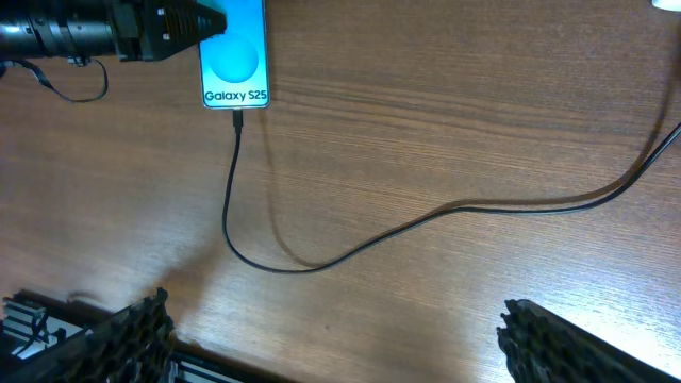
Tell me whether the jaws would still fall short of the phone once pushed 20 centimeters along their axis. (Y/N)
Y.
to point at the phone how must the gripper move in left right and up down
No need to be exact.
That's 11 centimeters to the left and 3 centimeters up.
